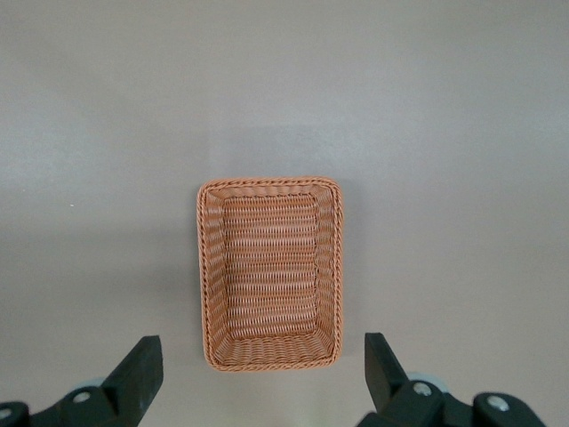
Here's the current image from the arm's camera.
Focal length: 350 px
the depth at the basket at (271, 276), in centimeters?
65.0
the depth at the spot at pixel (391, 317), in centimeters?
66.8
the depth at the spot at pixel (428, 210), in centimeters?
64.6
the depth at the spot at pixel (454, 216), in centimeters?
64.9
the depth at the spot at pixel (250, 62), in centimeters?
60.0
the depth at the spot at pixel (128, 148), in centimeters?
60.8
